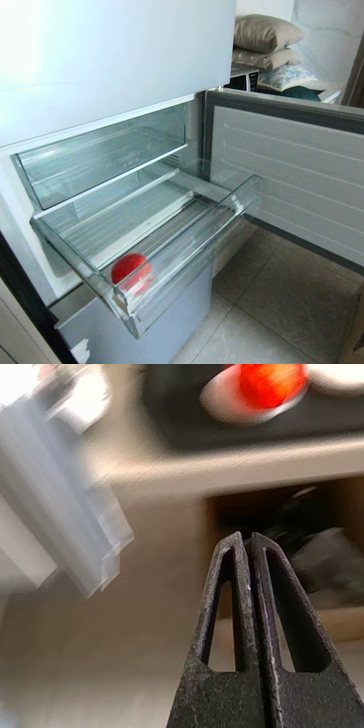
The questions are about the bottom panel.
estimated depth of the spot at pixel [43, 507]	38.2 cm
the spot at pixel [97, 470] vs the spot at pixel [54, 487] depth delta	10.6 cm
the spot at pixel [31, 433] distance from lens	35.8 cm
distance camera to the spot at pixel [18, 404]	34.2 cm
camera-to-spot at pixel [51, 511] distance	39.0 cm
